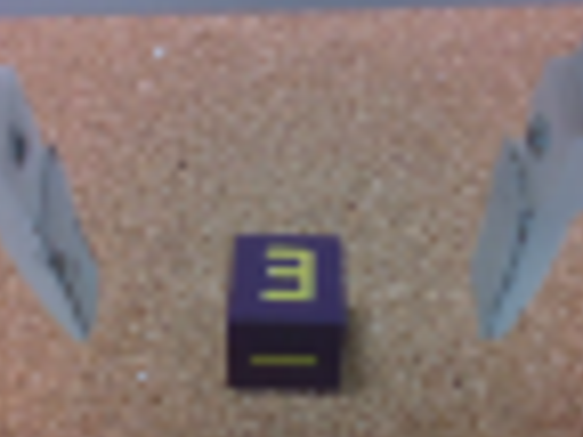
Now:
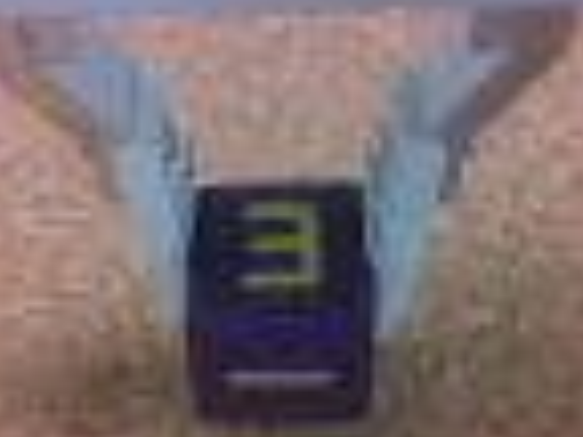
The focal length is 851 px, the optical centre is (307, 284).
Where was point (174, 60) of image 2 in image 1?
[184, 89]
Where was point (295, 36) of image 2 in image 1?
[279, 78]
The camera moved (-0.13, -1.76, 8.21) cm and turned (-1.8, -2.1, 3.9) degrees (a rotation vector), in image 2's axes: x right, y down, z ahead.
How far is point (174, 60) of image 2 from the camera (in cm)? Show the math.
Match in image 1: (184, 89)
Lens distortion: small
Corrected for the turn = (184, 89) rotated by (1.8, 2.1, -3.9) degrees = (201, 70)
Shift in x = 201 - 174 = 27 px
Pixels from centre = 201 - 307 = -106 px
Depth = (focal length * move right - pixels from centre * move ahead) / shift = (851 * (-0.13) - (-106) * 8.21) / 27 = (-110.63 - (-870.26)) / 27 = 759.63 / 27 = 28.1 cm
